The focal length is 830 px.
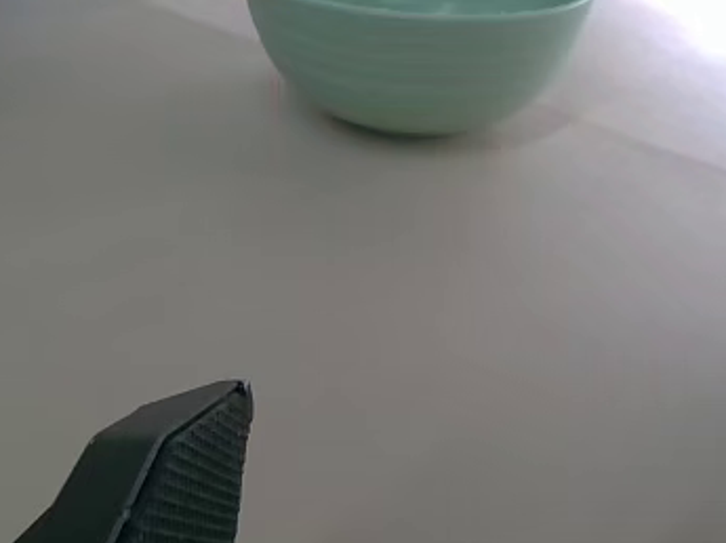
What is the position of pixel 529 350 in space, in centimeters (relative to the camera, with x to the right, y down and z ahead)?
(4.3, 2.1, 21.2)

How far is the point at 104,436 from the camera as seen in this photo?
0.260 feet

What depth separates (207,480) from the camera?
0.285 feet

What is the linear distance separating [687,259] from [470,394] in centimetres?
10.0

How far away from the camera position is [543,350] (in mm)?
212

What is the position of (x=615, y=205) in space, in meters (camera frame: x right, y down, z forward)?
(0.087, -0.023, 0.282)

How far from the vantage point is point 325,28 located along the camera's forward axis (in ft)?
0.93

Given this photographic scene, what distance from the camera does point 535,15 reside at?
0.28 m

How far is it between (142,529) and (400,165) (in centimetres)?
23.9

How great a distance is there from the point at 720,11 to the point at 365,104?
0.32 m

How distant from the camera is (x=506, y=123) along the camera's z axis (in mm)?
337

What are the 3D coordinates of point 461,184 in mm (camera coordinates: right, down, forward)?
(35, -30, 289)

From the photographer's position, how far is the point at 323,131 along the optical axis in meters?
0.32

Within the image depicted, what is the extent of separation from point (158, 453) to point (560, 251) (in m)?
0.20

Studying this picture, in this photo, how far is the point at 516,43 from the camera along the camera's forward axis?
0.29 m

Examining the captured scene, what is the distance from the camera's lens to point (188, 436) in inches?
3.22
